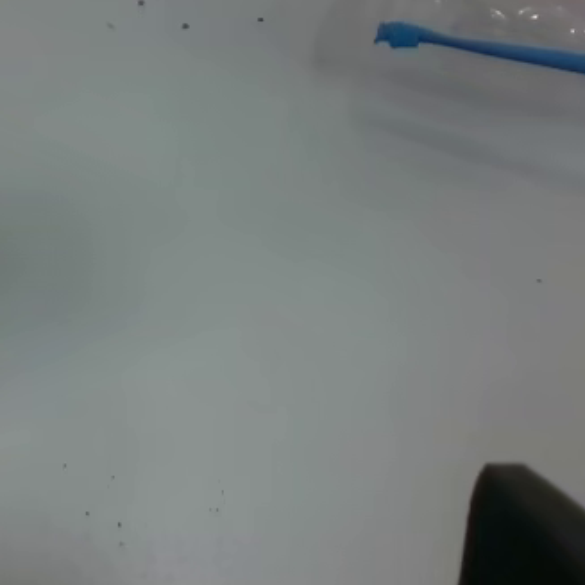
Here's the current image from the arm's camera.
| left/right shift for the blue strip (cm; count right as positive) | +11.1 |
| forward distance from fingertips along the gripper's pointing direction to the blue strip (cm) | 39.6 |
